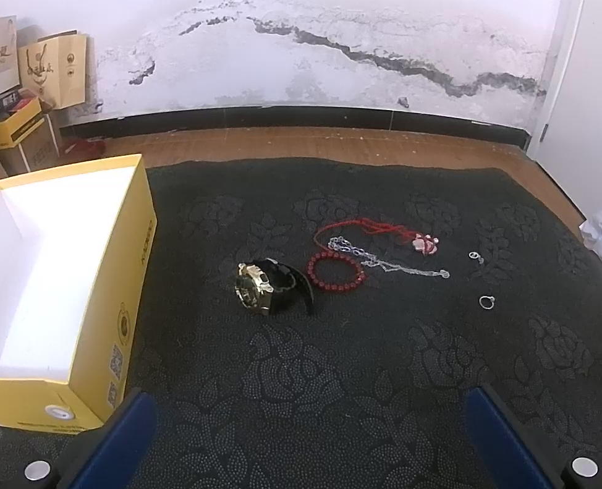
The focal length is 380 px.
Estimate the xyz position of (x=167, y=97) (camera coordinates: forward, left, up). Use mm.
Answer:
(1620, 625, 706)

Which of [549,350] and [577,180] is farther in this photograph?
[577,180]

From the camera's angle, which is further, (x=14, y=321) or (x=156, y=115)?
(x=156, y=115)

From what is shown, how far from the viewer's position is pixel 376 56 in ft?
5.160

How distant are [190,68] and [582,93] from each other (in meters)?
1.832

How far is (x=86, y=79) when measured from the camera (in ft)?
4.860

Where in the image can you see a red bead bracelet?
(336,271)

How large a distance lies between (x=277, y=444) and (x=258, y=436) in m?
0.018

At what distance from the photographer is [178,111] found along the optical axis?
167.5 centimetres

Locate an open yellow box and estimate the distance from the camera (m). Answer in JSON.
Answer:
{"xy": [114, 308], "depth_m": 0.313}

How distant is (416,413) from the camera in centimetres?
31.6

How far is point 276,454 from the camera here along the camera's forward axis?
285 mm

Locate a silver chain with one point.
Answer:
[394, 267]

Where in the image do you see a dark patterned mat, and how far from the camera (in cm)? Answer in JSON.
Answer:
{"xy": [305, 405], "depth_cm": 32.1}

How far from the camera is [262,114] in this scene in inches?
67.88

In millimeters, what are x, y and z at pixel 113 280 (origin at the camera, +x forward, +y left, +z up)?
(319, 174, -30)

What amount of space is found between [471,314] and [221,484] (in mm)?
326

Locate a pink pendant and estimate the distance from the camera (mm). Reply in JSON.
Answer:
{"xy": [424, 242], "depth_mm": 490}

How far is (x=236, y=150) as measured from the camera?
159.5 cm

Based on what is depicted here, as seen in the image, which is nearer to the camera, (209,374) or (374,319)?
(209,374)

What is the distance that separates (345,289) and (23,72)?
178.7 centimetres

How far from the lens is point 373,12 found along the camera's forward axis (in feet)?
4.686
